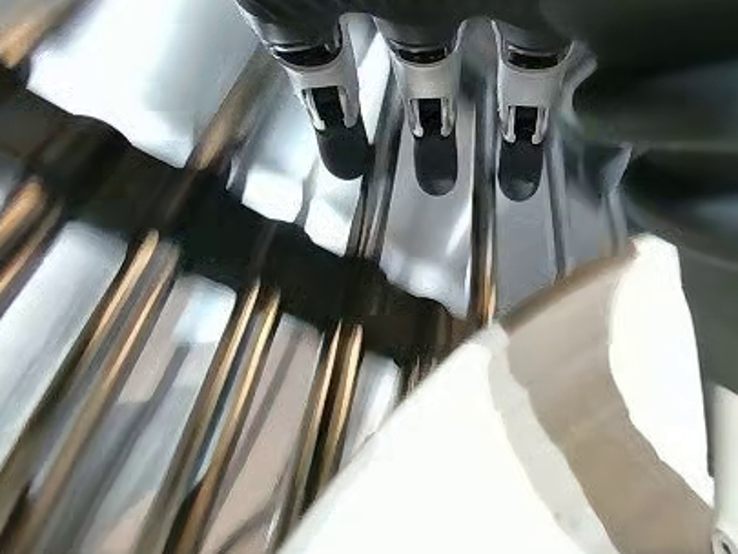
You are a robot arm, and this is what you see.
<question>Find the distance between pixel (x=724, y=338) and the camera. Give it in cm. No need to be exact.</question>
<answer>approx. 6 cm</answer>
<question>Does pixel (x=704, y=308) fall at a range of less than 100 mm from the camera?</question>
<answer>yes</answer>
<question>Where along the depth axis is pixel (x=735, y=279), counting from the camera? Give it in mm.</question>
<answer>approx. 53 mm</answer>
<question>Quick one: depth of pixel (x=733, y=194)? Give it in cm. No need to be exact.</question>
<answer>approx. 5 cm</answer>
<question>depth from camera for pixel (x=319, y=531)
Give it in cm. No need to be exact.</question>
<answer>approx. 8 cm</answer>
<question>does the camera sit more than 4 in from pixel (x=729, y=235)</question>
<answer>no</answer>
